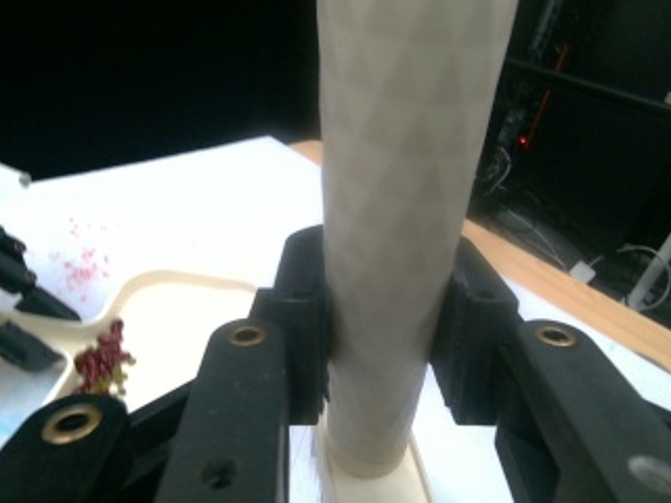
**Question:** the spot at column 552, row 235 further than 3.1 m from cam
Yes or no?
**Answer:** No.

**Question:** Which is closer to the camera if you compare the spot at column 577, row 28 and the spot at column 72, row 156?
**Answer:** The spot at column 72, row 156.

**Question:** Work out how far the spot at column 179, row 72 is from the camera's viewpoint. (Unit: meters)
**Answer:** 0.92 m.

